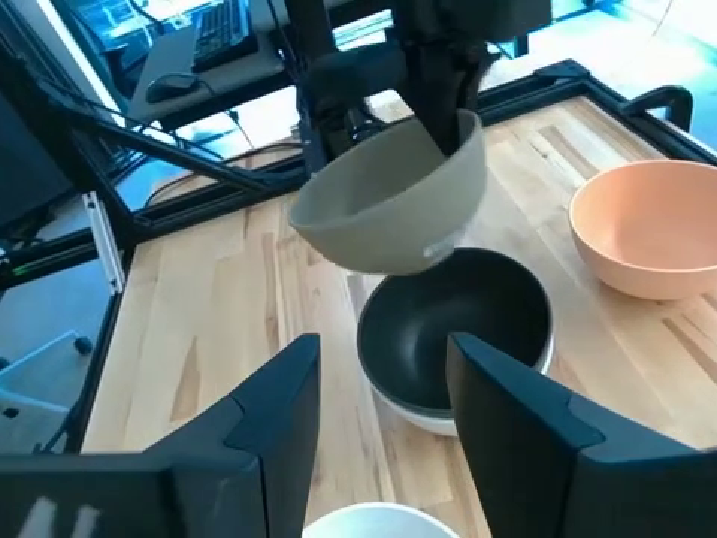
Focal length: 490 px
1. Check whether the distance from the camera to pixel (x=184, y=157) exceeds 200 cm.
nope
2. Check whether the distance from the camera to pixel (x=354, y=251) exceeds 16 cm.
yep
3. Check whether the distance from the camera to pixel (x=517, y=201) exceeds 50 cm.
yep
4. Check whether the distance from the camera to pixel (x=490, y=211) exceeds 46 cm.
yep
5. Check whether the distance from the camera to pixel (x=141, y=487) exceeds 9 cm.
nope
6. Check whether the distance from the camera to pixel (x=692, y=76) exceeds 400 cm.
nope
